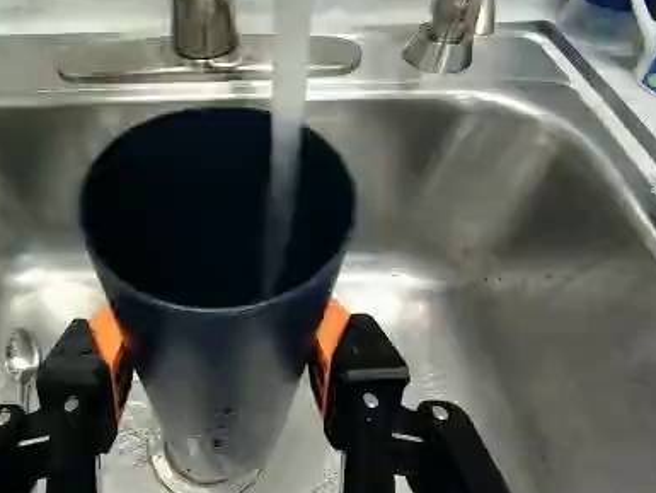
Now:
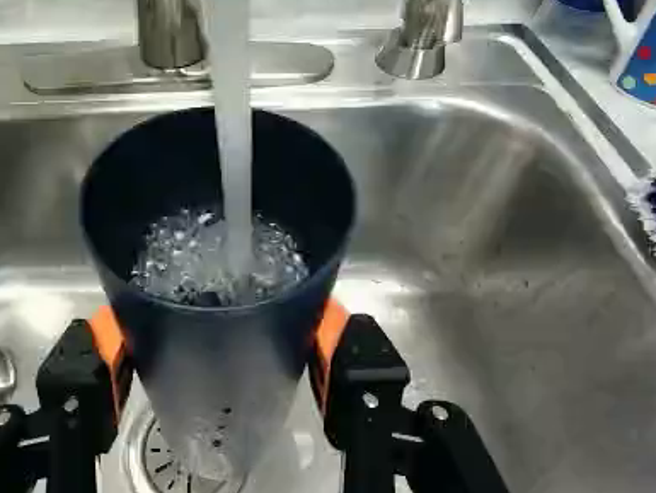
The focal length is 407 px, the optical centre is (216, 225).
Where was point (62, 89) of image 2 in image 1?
[94, 77]
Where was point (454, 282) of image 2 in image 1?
[473, 275]
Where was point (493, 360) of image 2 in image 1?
[512, 354]
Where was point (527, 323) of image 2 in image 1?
[549, 316]
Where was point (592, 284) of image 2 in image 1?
[616, 275]
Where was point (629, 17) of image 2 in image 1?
out of view
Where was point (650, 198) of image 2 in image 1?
out of view
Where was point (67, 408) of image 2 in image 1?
on the gripper
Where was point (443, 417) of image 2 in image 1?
on the gripper
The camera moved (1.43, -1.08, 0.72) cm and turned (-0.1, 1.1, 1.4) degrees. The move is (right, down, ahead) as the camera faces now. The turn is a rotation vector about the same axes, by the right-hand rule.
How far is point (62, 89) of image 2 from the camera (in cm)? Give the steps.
Same point in image 1: (94, 77)
Lens distortion: small
Without the rotation = (94, 77) rotated by (0.1, -1.1, -1.4) degrees = (82, 78)
Disparity in x = 82 - 62 = 20 px
Pixels from centre = 82 - 216 = -134 px
Depth = (focal length · move right - pixels from centre · move ahead) / disparity = (407 · 1.43 - (-134) · 0.72) / 20 = (582.01 - (-96.48)) / 20 = 678.49 / 20 = 33.9 cm
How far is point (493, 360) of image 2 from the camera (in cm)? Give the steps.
Same point in image 1: (512, 354)
Lens distortion: small
Without the rotation = (512, 354) rotated by (0.1, -1.1, -1.4) degrees = (503, 344)
Disparity in y = 344 - 360 = -16 px
Pixels from centre = 344 - 225 = 119 px
Depth = (focal length · move down - pixels from centre · move ahead) / disparity = (407 · (-1.08) - 119 · 0.72) / (-16) = (-439.56 - 85.68) / (-16) = -525.24 / (-16) = 32.8 cm
